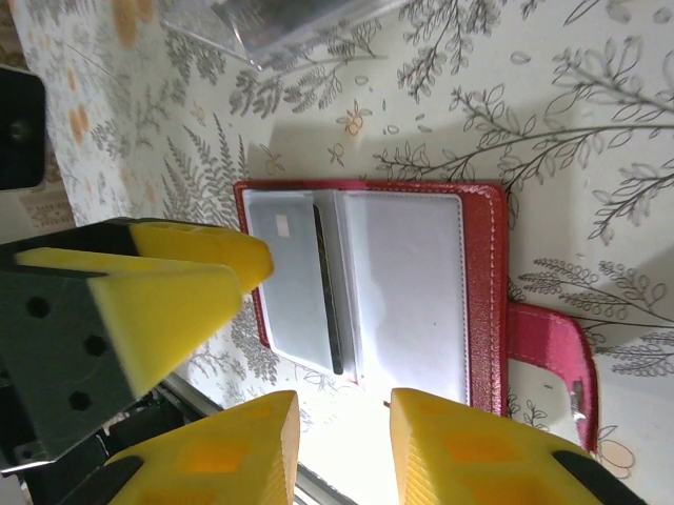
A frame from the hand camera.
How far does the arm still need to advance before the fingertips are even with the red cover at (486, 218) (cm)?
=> 5.1 cm
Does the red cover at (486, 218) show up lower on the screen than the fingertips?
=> nope
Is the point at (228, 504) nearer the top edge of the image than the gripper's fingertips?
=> nope
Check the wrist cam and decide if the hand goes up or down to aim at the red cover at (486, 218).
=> up
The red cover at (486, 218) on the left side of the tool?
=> nope
